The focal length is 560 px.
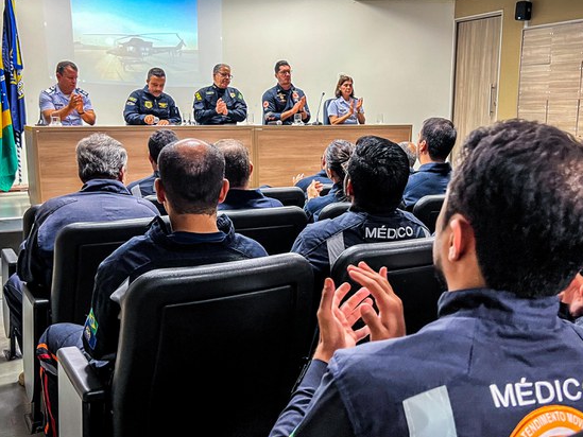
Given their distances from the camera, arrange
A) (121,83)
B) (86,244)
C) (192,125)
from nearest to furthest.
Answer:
(86,244), (192,125), (121,83)

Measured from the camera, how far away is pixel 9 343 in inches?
120

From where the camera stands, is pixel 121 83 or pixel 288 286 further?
pixel 121 83

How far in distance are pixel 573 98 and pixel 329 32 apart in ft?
11.0

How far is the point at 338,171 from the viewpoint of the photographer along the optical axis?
287 cm

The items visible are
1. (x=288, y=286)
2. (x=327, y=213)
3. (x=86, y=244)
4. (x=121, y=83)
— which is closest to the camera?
(x=288, y=286)

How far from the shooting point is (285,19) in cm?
774

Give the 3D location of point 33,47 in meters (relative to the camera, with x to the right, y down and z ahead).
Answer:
(-2.88, -1.92, 6.32)

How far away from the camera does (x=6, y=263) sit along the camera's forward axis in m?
2.75

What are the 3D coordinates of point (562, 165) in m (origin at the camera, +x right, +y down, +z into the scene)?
(0.33, -0.06, 0.68)

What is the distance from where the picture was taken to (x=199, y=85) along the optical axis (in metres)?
7.35

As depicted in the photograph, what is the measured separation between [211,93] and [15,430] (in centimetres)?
418

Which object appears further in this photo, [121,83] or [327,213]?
[121,83]

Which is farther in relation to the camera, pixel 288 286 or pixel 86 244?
pixel 86 244

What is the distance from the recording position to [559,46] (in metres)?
6.86

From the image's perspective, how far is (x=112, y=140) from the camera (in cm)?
246

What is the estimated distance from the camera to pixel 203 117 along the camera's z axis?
562cm

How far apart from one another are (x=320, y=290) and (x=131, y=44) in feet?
19.4

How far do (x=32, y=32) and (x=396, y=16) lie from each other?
4878 millimetres

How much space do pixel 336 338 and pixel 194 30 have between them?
22.9 feet

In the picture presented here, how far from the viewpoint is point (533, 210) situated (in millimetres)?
669

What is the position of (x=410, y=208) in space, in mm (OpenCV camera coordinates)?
(617, -53, 2899)

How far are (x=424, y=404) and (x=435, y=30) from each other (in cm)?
849
